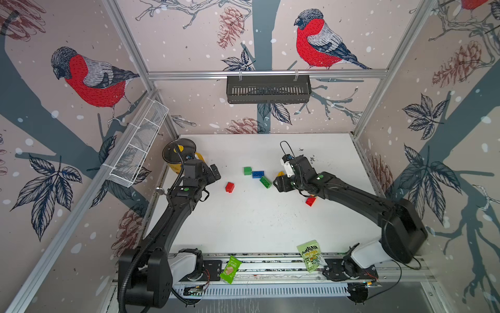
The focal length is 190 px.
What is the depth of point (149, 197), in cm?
100.0
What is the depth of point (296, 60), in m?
0.923
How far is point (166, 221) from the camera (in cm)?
48.6
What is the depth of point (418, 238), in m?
0.451
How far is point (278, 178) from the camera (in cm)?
77.5
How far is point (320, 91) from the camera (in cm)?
104.9
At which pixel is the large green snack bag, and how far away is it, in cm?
(310, 251), 78.5 cm
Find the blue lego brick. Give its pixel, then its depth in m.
(255, 174), 1.015 m
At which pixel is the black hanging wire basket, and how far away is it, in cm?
(240, 89), 95.7 cm
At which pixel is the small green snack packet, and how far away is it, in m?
(228, 275), 0.726 m
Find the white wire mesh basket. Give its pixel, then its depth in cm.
(145, 134), 92.1 cm
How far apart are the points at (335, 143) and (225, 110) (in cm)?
72.2
